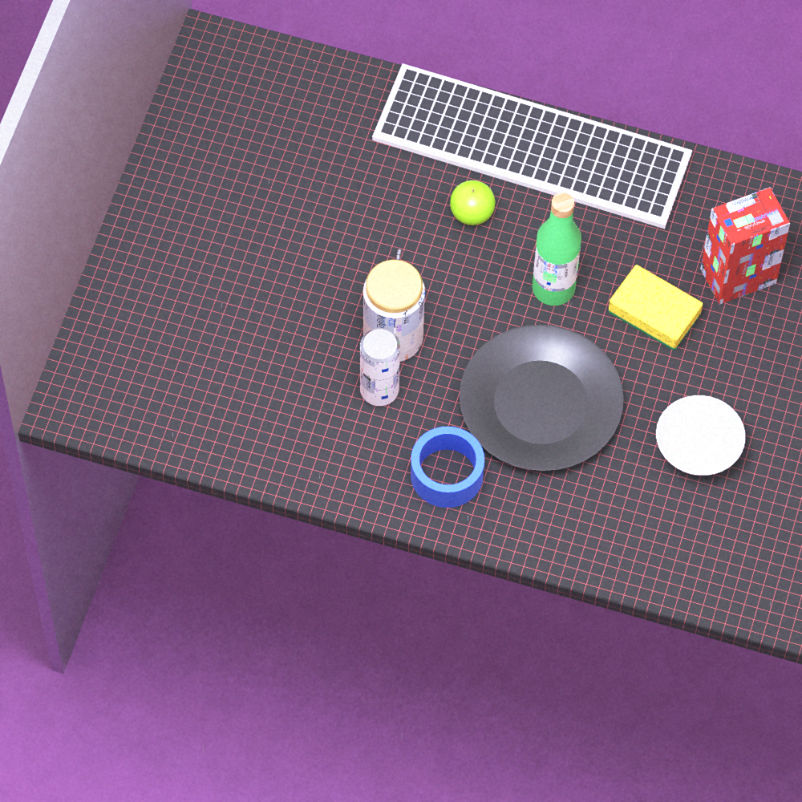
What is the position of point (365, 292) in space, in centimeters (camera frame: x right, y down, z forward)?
(-4.8, -14.5, 443.7)

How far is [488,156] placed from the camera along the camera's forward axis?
4674 mm

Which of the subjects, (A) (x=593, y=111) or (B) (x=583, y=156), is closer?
(B) (x=583, y=156)

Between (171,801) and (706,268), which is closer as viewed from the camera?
(706,268)

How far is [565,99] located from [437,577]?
3.054ft

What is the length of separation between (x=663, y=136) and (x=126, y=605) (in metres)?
1.213

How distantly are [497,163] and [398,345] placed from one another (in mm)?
396

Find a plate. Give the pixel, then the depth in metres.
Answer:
(541, 397), 4.516 metres

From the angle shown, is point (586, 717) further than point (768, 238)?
Yes

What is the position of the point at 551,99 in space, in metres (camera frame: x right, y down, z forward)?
(0.260, -0.520, 5.722)

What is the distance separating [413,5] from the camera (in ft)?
19.053

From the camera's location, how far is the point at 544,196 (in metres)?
4.666

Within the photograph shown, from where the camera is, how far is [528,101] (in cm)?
472.1

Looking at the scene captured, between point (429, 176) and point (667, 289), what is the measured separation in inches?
15.10

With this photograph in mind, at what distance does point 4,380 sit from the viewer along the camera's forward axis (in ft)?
14.228

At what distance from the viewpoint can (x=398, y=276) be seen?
442.8cm

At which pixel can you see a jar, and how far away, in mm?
[395,303], 4410 mm

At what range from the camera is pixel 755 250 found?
4.486 m

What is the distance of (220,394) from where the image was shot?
451.7 centimetres
